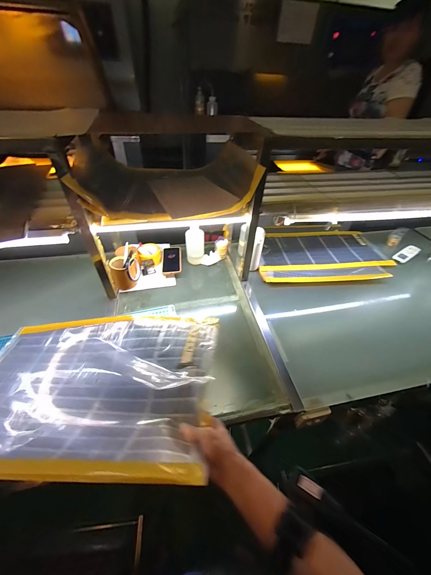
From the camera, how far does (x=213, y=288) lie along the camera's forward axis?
1.073m

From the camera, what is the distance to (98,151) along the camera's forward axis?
78.3 centimetres

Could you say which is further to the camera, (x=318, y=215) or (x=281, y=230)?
(x=281, y=230)

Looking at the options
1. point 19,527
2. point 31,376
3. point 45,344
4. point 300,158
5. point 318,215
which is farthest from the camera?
point 300,158

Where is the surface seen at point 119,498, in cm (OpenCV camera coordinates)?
(-45.1, 99.2, 108.0)

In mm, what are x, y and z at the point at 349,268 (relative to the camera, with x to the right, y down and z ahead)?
(588, -82, 1005)

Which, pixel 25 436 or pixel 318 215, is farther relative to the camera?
pixel 318 215

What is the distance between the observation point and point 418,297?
130.5cm

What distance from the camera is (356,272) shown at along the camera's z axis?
100.2 centimetres

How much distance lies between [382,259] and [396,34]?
1.422 m

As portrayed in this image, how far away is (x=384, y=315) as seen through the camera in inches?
46.74

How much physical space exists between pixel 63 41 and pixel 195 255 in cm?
169.8

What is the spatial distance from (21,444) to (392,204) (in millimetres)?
1244

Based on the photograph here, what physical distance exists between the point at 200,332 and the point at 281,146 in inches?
97.03

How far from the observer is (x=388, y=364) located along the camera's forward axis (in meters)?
0.764

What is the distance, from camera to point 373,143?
1.785 metres

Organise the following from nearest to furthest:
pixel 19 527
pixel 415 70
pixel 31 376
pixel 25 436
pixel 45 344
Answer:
pixel 25 436, pixel 31 376, pixel 45 344, pixel 19 527, pixel 415 70

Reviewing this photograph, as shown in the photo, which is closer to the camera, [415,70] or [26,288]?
[26,288]

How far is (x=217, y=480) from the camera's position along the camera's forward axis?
351 millimetres

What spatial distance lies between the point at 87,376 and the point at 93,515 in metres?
0.958

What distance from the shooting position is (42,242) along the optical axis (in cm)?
62.0

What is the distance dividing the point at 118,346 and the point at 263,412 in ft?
1.381

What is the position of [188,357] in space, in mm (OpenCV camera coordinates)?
(-60, 155, 508)
